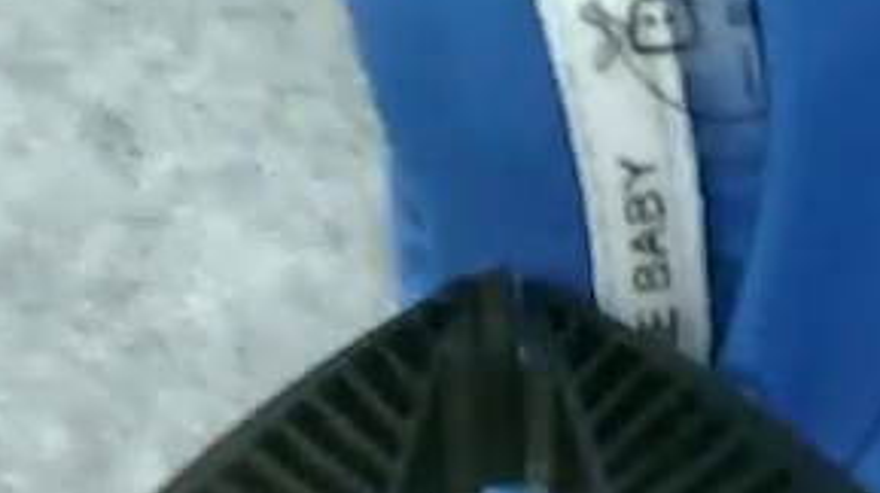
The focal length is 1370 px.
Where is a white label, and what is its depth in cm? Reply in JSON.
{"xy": [613, 83], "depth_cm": 12.8}
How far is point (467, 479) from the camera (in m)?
0.12
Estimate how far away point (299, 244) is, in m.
0.15
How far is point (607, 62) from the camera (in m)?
0.13
